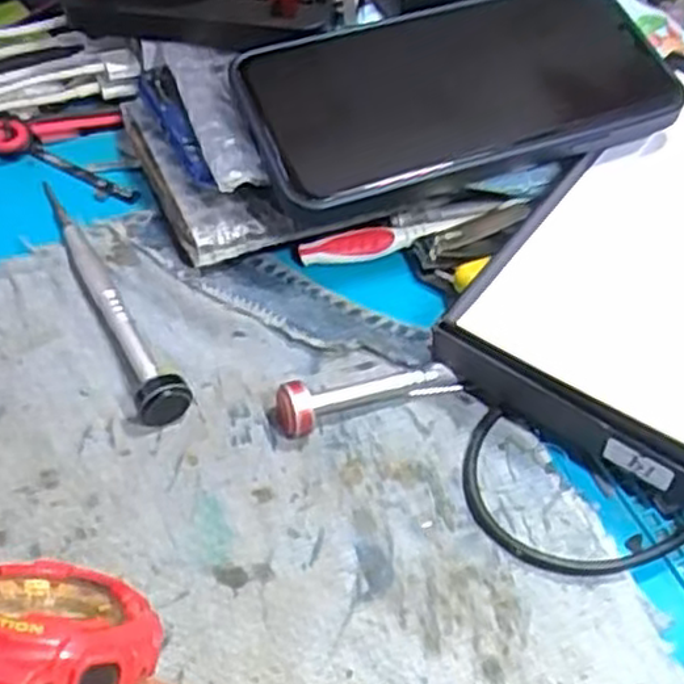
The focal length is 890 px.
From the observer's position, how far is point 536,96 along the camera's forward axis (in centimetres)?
32.8

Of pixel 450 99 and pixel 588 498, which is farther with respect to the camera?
pixel 450 99

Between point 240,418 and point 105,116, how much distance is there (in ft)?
0.556

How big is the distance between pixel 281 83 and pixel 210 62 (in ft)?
0.155

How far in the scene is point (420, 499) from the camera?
11.10 inches

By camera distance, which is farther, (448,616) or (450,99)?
(450,99)

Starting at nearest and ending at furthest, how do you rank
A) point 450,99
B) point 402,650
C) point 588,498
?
point 402,650
point 588,498
point 450,99

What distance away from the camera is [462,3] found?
358mm

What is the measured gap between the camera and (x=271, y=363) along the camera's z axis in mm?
311

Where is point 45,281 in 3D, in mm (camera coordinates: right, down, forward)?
(-106, -22, 325)

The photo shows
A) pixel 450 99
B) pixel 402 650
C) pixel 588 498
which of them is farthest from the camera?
pixel 450 99

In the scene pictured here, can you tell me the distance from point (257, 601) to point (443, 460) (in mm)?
76

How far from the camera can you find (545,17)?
358 millimetres

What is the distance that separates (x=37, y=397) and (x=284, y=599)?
105 millimetres

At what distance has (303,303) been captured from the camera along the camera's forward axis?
0.327 metres

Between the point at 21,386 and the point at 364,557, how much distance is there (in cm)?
12.4

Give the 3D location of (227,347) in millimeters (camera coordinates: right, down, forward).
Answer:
(-40, 2, 313)

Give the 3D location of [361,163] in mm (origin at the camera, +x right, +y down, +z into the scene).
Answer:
(7, -61, 306)

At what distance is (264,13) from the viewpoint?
0.359 m

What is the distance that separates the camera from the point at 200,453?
0.286 m

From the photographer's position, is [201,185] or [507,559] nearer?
[507,559]

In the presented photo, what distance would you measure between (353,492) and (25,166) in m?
0.197

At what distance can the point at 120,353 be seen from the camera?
30.7cm
